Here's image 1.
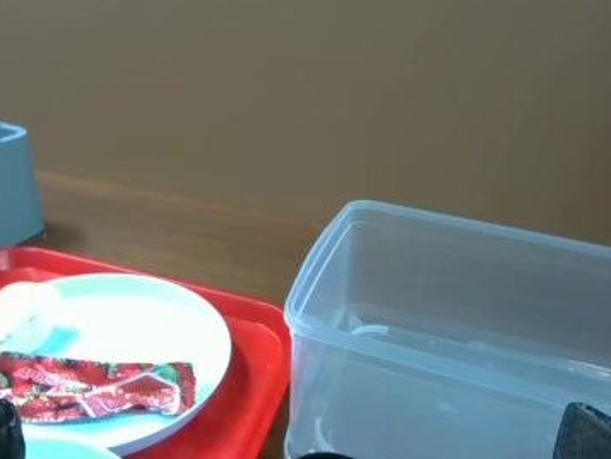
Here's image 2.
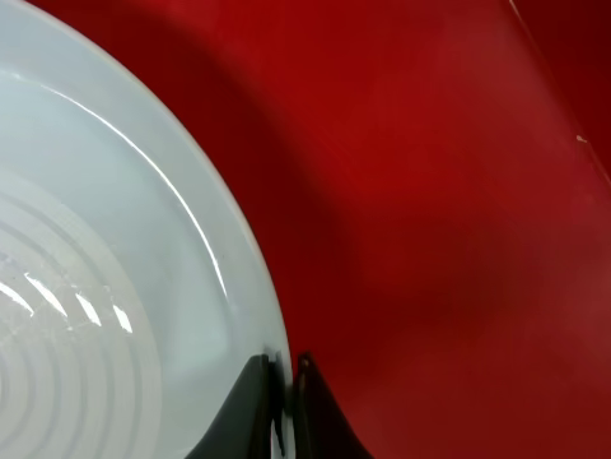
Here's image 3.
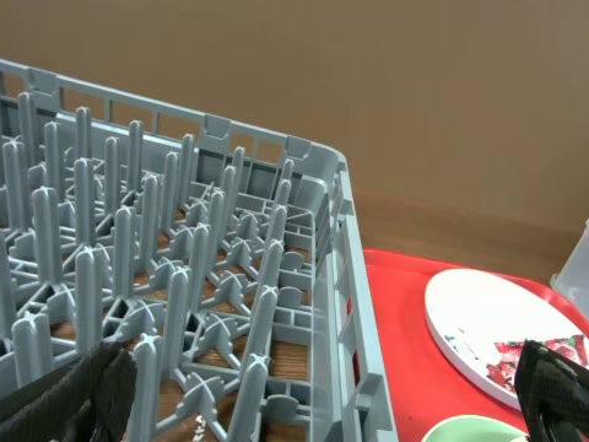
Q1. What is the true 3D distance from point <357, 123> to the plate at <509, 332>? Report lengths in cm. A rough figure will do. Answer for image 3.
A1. 35

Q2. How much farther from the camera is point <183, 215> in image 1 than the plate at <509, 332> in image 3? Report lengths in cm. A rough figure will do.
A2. 23

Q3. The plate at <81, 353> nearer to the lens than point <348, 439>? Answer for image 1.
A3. No

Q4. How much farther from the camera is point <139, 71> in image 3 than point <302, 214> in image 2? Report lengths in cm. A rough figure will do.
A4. 45

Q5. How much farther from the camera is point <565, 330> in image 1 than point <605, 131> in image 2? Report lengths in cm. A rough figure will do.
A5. 33

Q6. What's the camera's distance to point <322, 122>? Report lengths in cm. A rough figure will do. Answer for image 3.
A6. 59

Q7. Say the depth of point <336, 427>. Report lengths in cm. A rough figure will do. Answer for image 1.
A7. 30

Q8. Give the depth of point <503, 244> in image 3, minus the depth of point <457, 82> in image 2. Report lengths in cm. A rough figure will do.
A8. 50

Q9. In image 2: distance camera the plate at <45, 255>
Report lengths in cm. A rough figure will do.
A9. 10

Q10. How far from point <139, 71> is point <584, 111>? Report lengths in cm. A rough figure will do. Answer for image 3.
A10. 67

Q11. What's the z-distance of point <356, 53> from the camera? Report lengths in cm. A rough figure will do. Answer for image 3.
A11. 54

